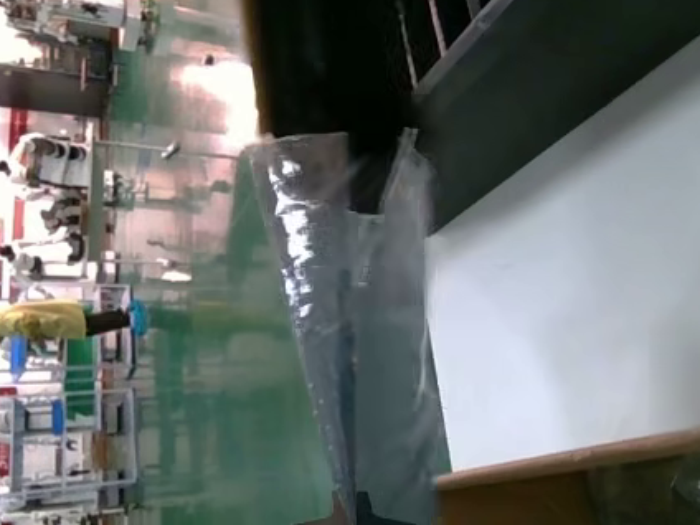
i need the depth for the spot at pixel (507, 131)
I need it in m. Just the number.

0.51

i need the depth for the spot at pixel (228, 489)
I need it in m. Just the number.

3.87

Is the spot at pixel (144, 307) further back in the scene than the spot at pixel (200, 170)?

Yep.

Distance of the spot at pixel (565, 215) from the lens, in m? Just the number.

0.53

Find the distance between the spot at pixel (147, 116) and the camera. I need it in m. Just the number.

6.07

How far away from the viewer does the spot at pixel (568, 367) sit, in m? Just the number.

0.51

Tell me how far it is between the spot at pixel (144, 307) and the spot at pixel (507, 131). I need it in m. Just the number.

5.92

Roughly how far is the spot at pixel (147, 116) from the spot at pixel (228, 489) in the actual scene, in m? Just the number.

3.71

